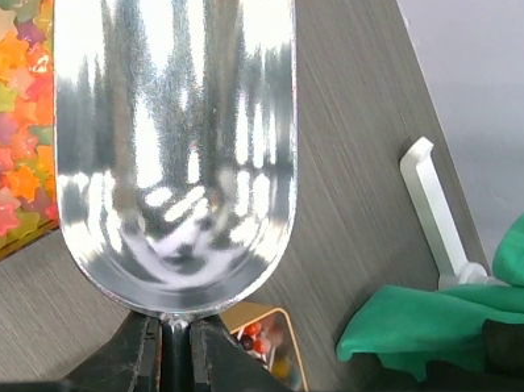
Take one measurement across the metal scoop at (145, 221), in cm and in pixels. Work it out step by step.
True size: about 5.9 cm
Opposite edges: (62, 223), (292, 219)
Size in the image = sqrt((292 - 62)^2 + (223 - 219)^2) = 230 px
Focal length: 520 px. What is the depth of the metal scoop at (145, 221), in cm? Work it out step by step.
Distance = focal length * true size / size in the image = 520 * 5.9 / 230 = 13.3 cm
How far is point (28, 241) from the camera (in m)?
0.304
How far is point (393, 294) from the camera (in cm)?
47.3
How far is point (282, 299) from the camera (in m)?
0.460
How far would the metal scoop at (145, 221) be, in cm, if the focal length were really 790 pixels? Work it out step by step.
Distance = focal length * true size / size in the image = 790 * 5.9 / 230 = 20.3 cm
